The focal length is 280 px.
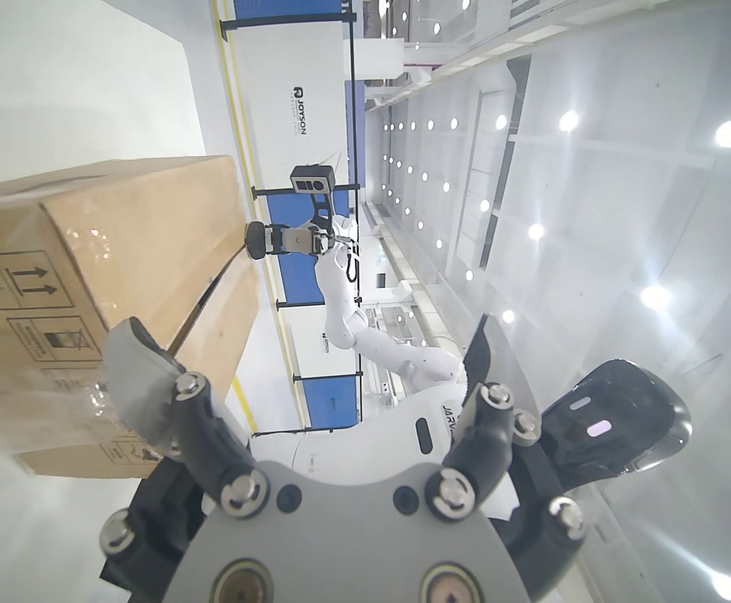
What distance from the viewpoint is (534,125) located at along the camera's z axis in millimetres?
3755

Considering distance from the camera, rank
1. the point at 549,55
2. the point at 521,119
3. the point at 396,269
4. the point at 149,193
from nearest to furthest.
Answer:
the point at 149,193, the point at 549,55, the point at 521,119, the point at 396,269

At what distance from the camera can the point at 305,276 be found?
11.514ft

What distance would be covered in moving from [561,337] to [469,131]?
3946mm

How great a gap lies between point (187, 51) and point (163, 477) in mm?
2542

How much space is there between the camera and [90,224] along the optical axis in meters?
0.135

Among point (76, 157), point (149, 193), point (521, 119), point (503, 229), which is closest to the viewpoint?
point (149, 193)

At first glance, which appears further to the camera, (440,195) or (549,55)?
(440,195)

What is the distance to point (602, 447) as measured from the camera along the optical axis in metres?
0.420

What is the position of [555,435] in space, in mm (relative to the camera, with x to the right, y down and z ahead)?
(377, 235, 480)

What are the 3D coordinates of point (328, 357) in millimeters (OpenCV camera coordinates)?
(-306, 754, 4094)

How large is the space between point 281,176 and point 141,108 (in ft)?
8.682

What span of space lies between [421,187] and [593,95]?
403.3 cm

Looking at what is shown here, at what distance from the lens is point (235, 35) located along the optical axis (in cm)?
217.0

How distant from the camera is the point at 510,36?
3216 millimetres

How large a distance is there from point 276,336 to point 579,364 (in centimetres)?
428.0

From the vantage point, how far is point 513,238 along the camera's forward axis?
451.0 centimetres

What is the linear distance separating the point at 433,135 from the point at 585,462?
277.91 inches

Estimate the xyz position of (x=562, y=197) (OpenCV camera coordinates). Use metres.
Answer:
(2.910, -1.485, 3.593)

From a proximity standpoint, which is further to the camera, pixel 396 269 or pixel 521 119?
pixel 396 269

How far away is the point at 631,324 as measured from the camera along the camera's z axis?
304.2 cm

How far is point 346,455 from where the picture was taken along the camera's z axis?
518mm
